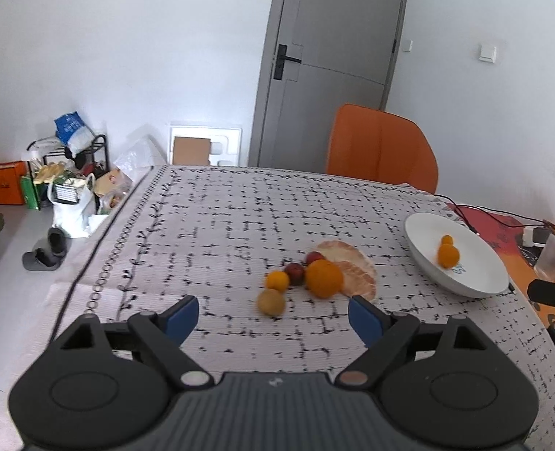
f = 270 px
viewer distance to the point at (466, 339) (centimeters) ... 7
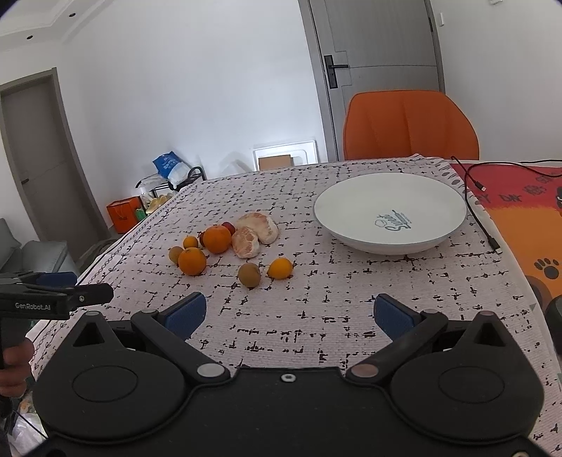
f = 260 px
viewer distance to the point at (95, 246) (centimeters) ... 227
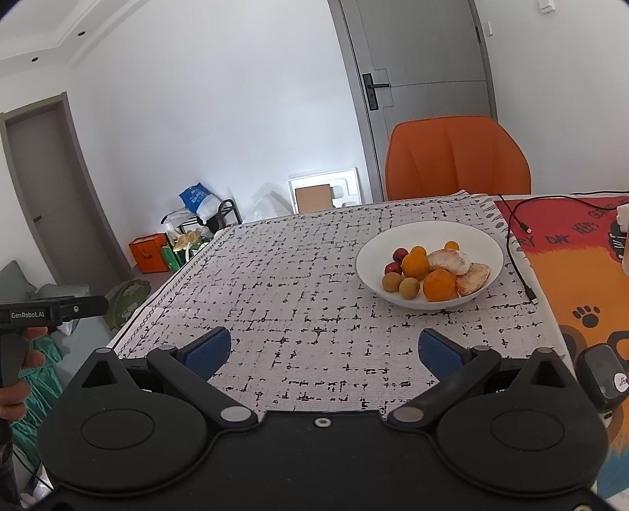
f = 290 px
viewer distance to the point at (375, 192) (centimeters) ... 187
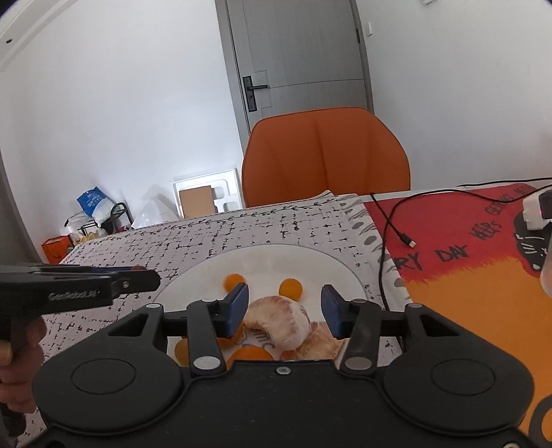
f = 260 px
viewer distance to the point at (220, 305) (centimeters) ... 10
